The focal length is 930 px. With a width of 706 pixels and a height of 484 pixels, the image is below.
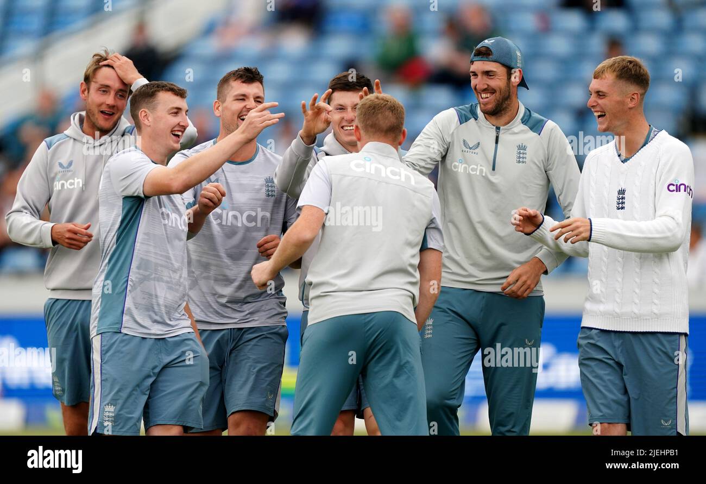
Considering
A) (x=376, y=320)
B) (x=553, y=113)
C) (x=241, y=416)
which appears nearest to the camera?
(x=376, y=320)

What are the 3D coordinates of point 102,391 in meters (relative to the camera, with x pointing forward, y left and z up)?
(4.52, 1.22, -0.73)

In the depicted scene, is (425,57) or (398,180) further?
(425,57)

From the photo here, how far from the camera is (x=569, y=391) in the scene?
345 inches

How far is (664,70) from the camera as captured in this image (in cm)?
1264

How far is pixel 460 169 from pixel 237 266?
1.45 meters

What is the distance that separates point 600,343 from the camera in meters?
4.83

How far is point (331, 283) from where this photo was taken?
4.32 m

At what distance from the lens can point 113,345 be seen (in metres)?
4.51

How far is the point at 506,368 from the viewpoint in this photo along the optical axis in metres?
5.43

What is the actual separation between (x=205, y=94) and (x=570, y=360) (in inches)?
239

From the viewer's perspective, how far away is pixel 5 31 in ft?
43.7

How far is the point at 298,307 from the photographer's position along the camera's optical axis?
30.1 ft

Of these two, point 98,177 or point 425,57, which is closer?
point 98,177

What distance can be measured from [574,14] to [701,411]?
6.68 meters

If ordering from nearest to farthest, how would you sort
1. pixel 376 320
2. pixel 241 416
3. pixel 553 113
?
pixel 376 320, pixel 241 416, pixel 553 113

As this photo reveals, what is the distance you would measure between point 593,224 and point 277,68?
8575 millimetres

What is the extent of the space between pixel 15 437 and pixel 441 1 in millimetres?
9793

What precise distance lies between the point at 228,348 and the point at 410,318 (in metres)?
1.52

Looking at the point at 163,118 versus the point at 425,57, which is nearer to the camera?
the point at 163,118

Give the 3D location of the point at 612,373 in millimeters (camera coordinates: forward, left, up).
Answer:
(4797, -1340, -679)

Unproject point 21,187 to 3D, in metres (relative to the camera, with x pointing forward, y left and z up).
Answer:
(5.80, 2.07, 0.34)

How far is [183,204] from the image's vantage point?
16.1 feet
